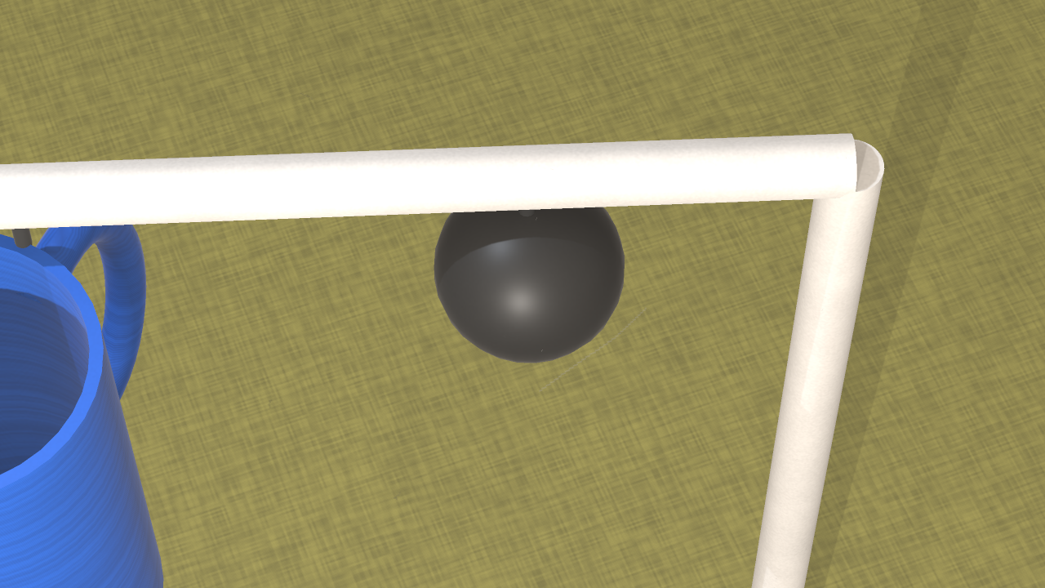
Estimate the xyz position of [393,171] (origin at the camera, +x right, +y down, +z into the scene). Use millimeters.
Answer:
(-27, -26, 623)

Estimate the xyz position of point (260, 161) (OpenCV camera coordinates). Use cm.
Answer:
(-5.6, -2.8, 62.4)

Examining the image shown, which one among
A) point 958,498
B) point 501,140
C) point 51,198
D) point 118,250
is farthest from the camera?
point 501,140

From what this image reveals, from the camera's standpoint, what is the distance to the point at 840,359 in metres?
0.689

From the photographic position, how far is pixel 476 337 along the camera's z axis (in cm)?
65.0

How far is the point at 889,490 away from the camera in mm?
1030

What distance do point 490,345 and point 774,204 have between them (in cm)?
46.1

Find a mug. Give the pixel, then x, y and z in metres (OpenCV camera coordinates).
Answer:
[90, 462], at (-0.093, 0.036, 0.632)

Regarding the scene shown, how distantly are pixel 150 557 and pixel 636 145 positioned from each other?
16.5 centimetres

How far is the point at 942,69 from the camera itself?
1132mm

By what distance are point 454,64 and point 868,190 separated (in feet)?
1.691

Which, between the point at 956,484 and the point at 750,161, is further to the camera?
the point at 956,484

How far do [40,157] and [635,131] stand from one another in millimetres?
225

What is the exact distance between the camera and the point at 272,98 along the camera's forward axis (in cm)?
112.2

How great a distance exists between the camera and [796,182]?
627mm

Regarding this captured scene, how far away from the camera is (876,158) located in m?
0.634

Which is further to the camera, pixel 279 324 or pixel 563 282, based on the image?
pixel 279 324

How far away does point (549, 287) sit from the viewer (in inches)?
25.11
